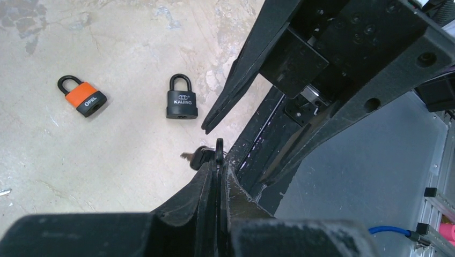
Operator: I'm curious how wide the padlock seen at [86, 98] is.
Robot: 1.7 inches
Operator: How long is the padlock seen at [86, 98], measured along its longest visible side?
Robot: 3.0 inches
